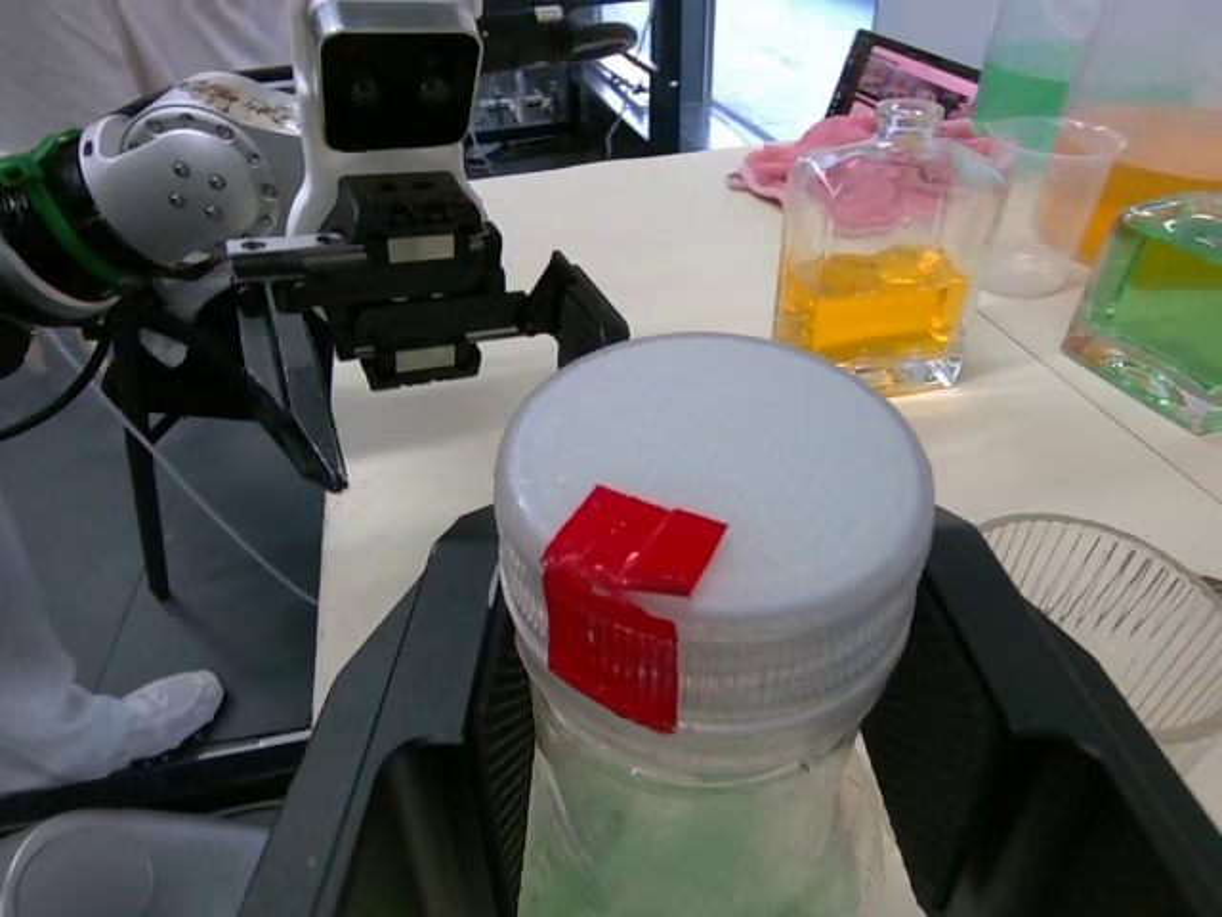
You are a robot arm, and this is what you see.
Query: Let's figure out how wide the little yellowish liquid at x=892, y=304 is. Use inches.
Result: Approx. 2.2 in
Query: how long the little yellowish liquid at x=892, y=304 is (inches)?
Result: Approx. 3.6 in
Query: Could you tell me how far apart the little yellowish liquid at x=892, y=304 and the yellow-filled square bottle at x=892, y=211 really are (inches)?
Result: Approx. 1.8 in
